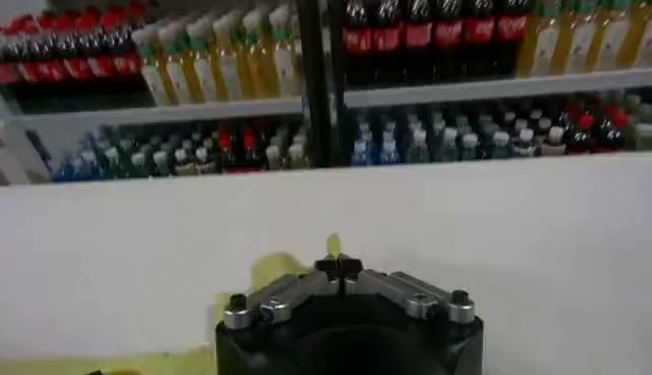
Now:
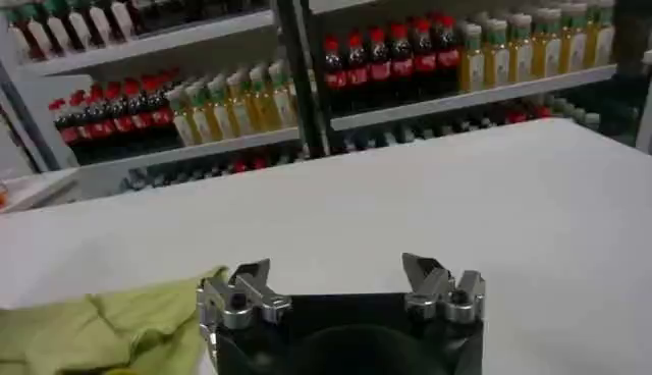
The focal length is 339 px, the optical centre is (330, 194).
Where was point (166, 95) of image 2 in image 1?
[133, 35]
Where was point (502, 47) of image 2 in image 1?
[587, 19]
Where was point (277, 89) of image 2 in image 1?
[279, 44]
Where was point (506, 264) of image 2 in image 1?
out of view
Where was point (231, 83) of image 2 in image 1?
[219, 28]
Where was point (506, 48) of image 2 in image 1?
[592, 22]
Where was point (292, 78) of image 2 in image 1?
[299, 32]
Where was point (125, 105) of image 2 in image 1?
[81, 43]
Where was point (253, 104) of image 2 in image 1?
[245, 61]
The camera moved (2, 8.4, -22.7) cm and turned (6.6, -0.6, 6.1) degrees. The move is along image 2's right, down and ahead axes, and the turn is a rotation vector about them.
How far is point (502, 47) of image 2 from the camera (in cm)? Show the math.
Match in image 1: (587, 19)
Lens distortion: small
Corrected for the turn = (587, 19) rotated by (-6.6, 0.6, -6.1) degrees = (561, 40)
Parallax in x = 561 - 502 = 59 px
Pixels from centre = 561 - 330 = 231 px
Depth = (focal length × move right - pixels from centre × move ahead) / parallax = (339 × 2 - 231 × (-22.7)) / 59 = (678 - (-5243.7)) / 59 = 5921.7 / 59 = 100.4 cm
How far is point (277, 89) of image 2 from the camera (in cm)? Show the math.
Match in image 1: (279, 44)
Lens distortion: small
Corrected for the turn = (279, 44) rotated by (-6.6, 0.6, -6.1) degrees = (272, 94)
Parallax in x = 272 - 277 = -5 px, too small to triangulate
Depth by eye ≈ 109.2 cm
